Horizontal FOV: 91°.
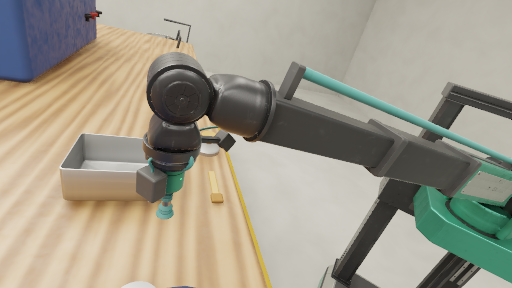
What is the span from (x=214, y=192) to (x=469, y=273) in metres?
1.067

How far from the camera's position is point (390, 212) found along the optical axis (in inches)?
42.31

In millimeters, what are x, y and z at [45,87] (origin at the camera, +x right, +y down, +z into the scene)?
(-842, -226, 1013)

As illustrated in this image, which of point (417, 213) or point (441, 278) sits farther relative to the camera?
point (441, 278)

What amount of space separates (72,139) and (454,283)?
59.58 inches

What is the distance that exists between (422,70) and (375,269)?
12.732ft

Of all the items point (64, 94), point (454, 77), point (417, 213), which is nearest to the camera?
point (417, 213)

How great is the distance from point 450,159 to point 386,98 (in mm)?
5069

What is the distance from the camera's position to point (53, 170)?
640 millimetres

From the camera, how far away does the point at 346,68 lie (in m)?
6.080

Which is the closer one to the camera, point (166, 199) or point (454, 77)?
point (166, 199)

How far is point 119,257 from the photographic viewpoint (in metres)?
0.488

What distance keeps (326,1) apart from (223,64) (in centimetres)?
246.0

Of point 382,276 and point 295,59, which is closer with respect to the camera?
point 382,276

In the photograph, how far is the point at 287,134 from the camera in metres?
0.332

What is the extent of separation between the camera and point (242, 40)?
5119mm

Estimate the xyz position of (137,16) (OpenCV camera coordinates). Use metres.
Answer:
(-2.081, -2.239, 4.446)

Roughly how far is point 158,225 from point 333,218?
183.5cm

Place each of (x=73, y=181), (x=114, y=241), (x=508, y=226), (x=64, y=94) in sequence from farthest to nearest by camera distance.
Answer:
(x=64, y=94)
(x=508, y=226)
(x=73, y=181)
(x=114, y=241)

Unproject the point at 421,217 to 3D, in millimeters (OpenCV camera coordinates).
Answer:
(526, 234, 806)

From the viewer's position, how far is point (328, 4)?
17.079ft

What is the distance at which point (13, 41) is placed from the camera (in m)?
0.905

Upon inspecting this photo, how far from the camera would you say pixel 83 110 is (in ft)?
3.059
